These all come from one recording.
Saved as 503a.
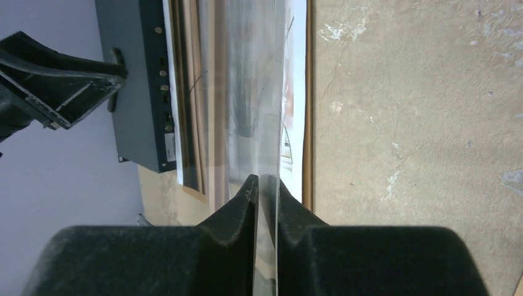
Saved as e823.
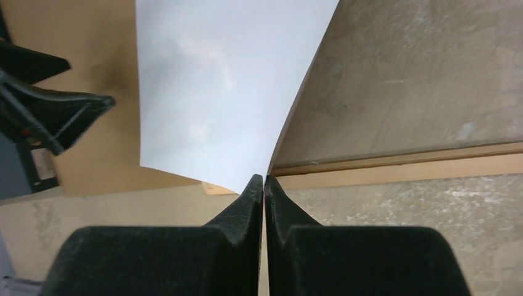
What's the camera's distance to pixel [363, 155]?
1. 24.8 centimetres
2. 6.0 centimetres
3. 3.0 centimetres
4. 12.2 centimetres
1
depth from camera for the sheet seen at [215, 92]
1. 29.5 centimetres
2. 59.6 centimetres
1
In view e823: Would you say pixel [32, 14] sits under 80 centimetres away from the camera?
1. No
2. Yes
2
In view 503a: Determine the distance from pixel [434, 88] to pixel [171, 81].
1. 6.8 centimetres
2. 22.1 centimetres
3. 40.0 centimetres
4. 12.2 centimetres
3
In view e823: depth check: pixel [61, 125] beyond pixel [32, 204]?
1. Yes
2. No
2
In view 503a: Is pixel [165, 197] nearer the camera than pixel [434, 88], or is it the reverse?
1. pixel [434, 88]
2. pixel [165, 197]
1
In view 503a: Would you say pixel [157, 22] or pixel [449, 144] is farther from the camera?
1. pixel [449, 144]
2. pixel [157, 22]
2
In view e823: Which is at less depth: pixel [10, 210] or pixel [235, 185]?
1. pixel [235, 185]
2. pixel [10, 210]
1
